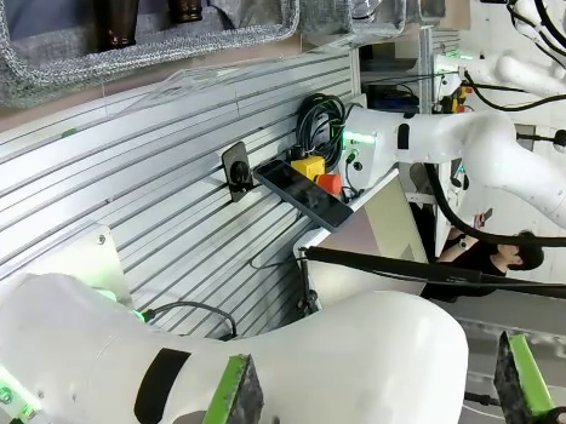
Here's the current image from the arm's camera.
Q: Tell me how far into the scene point x=299, y=292 sits, measured from the camera. (in inches) Return JSON.
A: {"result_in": 35.7}
Q: I'm wondering how far point x=435, y=379 is from point x=365, y=28. (in inches) Return JSON.
A: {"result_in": 18.4}
Q: Work out how far point x=424, y=319 is from the camera's viewpoint. (in inches) Return JSON.
A: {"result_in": 9.4}
Q: how far past point x=435, y=379 is point x=229, y=45, depth-wise
(in inches) Return JSON.
A: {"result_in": 2.5}
Q: What's the camera depth reading for point x=365, y=28, in inches? Return JSON.
A: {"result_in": 21.4}
Q: i need the depth for point x=313, y=399
(in inches) Return JSON.
A: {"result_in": 9.1}
Q: what is distance between point x=455, y=80 and point x=229, y=45
(in inches) Return JSON.
A: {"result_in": 74.1}
